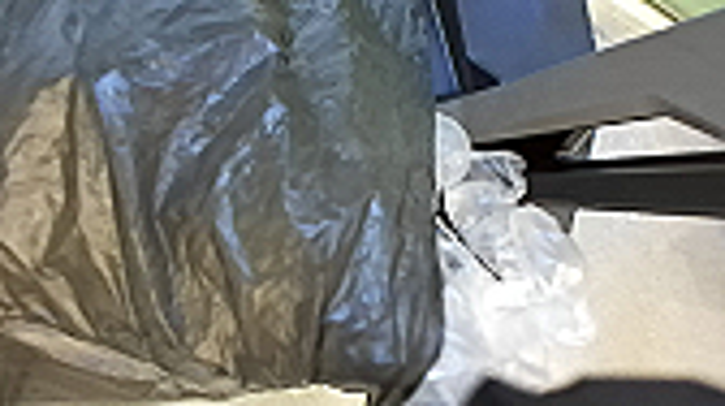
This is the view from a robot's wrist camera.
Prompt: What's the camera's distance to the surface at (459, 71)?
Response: 0.480 m.

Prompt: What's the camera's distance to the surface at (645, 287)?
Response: 1.002 m.

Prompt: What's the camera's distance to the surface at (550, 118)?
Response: 0.206 m.

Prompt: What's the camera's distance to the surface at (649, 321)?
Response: 1.009 m.

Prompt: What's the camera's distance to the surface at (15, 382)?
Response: 0.142 m.

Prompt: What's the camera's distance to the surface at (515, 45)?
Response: 0.519 m.

